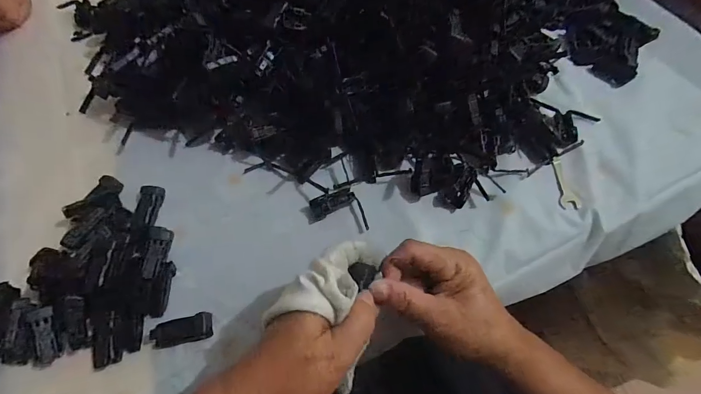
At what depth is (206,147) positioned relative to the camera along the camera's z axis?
16.12 inches

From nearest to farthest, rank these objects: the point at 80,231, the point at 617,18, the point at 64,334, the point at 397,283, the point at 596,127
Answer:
the point at 397,283 → the point at 64,334 → the point at 80,231 → the point at 596,127 → the point at 617,18

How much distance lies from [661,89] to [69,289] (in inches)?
27.14

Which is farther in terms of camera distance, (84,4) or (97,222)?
(84,4)

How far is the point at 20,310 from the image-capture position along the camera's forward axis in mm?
307

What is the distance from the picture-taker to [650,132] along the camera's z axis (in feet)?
1.443

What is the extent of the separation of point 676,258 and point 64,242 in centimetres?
64.5

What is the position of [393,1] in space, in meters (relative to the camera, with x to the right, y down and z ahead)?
(0.042, -0.194, 0.349)

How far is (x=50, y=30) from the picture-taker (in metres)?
0.492

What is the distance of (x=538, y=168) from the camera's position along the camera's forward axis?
0.390m

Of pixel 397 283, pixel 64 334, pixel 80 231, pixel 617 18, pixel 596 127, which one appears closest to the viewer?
pixel 397 283

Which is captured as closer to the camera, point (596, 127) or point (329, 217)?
point (329, 217)

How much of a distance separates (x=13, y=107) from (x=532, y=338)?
2.016 ft

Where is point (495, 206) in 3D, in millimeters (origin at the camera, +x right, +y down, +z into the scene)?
(151, 10, 367)

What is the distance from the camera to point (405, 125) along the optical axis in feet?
1.247

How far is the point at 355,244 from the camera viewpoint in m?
0.265

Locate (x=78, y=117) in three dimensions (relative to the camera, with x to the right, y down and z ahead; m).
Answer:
(-0.333, -0.098, 0.432)

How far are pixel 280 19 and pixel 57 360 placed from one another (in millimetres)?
376

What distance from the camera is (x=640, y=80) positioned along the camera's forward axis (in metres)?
0.455

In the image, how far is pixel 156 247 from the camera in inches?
12.99

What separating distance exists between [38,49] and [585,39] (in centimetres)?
73.6

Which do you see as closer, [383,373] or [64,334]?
[64,334]

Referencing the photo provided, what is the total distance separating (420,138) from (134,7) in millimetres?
394
